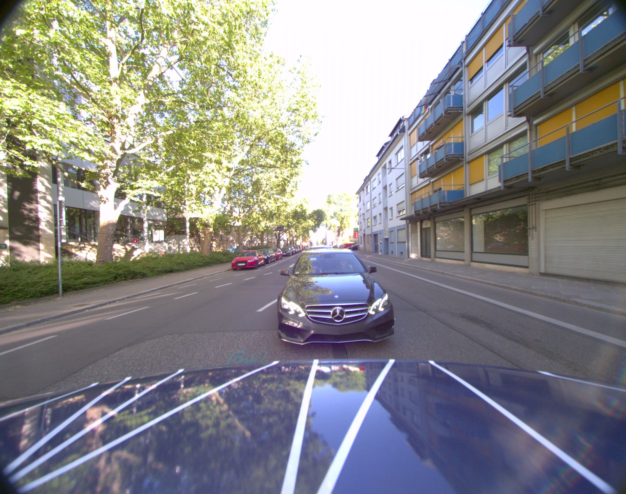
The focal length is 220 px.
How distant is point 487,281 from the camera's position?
8.93m

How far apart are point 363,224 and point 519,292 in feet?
123

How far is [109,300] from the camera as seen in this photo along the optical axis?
7.91 m

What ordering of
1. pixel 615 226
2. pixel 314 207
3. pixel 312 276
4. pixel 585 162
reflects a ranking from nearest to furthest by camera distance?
pixel 312 276, pixel 585 162, pixel 615 226, pixel 314 207

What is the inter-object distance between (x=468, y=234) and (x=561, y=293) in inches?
269

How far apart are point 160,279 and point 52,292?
4.91 m

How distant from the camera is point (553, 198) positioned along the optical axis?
8.16 meters

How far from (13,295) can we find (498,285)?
15688 mm

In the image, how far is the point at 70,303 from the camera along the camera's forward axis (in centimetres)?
743

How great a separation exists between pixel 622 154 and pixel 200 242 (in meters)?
50.7

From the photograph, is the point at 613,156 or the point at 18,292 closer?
the point at 613,156

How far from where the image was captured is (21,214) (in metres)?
13.0

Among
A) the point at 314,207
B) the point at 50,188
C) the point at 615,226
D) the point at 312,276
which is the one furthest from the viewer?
the point at 314,207

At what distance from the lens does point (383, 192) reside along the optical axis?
98.0 feet

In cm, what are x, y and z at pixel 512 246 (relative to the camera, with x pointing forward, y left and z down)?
(1651, -1493, -8)

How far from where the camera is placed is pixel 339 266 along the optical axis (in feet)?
16.4

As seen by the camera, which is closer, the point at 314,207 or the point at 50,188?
the point at 50,188

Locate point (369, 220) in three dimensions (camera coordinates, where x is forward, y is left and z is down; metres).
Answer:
(38.87, -9.88, -4.67)

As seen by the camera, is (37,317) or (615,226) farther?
(615,226)

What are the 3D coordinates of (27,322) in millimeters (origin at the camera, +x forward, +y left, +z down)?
(5727, 7101, 1877)

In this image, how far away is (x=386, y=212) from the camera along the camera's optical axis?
97.9 feet

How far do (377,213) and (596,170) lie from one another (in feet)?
88.6

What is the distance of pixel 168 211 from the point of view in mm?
35314
